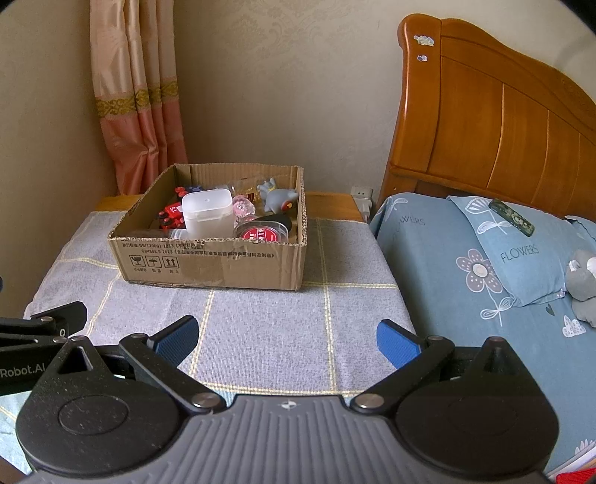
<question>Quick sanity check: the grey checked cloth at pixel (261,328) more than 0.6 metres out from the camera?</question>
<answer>no</answer>
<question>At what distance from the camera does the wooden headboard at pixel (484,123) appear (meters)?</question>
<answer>0.652 metres</answer>
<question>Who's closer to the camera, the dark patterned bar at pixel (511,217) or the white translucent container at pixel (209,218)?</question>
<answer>the white translucent container</answer>
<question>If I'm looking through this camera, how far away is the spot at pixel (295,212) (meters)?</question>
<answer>0.454 metres</answer>
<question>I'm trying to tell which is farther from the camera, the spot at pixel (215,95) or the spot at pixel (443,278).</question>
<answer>the spot at pixel (215,95)</answer>
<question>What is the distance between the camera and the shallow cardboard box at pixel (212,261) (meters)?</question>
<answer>0.321 metres</answer>
